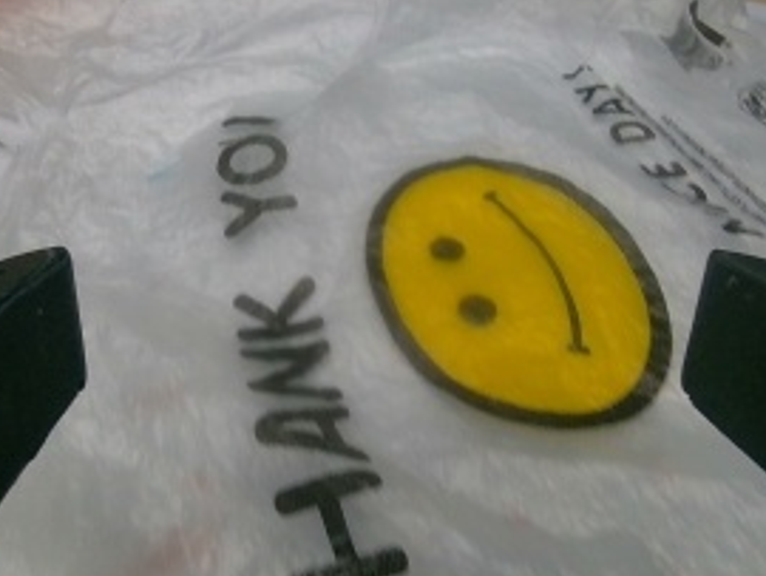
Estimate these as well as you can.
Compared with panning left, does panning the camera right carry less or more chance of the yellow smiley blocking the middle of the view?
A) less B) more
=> B
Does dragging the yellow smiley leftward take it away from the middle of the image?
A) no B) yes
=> A
